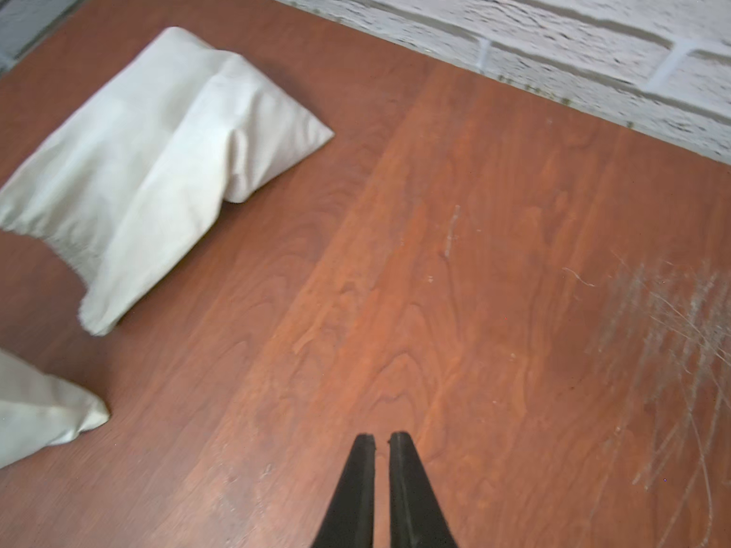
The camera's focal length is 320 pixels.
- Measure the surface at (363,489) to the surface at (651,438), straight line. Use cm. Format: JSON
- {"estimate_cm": 27.6}
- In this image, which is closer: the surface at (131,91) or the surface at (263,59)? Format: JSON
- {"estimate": "surface at (131,91)"}
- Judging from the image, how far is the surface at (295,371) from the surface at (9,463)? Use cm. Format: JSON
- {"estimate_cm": 24.8}
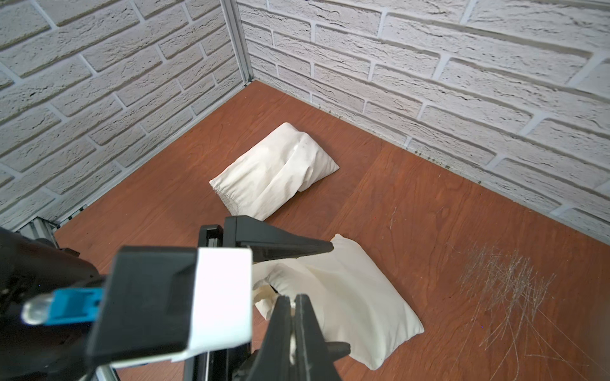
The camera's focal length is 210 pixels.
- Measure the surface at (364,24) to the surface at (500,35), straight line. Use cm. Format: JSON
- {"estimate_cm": 23.5}
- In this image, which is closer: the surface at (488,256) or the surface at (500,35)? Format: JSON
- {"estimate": "surface at (500,35)"}
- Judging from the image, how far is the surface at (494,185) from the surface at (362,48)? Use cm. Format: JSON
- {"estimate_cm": 42.3}
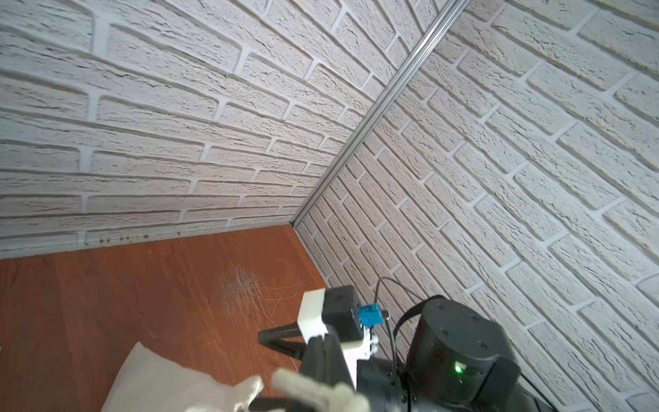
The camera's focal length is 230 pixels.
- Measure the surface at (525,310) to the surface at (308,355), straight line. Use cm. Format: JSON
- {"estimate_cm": 59.0}
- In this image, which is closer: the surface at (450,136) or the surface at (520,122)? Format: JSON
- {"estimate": "surface at (520,122)"}
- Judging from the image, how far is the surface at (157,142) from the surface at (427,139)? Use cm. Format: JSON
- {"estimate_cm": 62.4}
